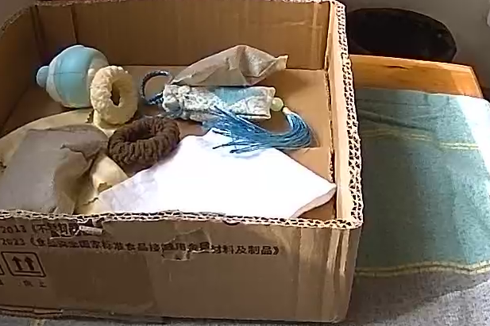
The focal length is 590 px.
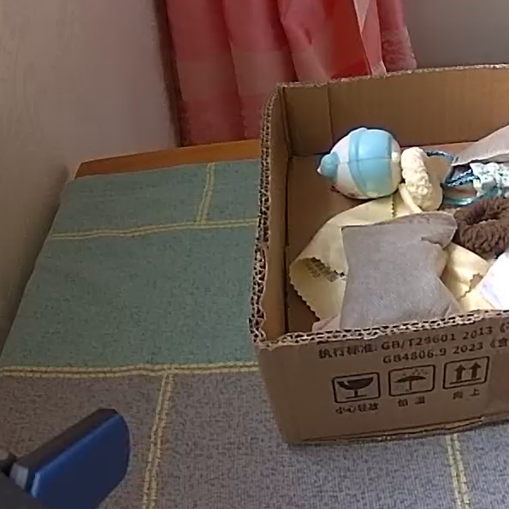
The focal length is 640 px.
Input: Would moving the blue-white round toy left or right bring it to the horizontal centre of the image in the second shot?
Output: Left.
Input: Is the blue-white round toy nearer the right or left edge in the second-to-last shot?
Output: Left.
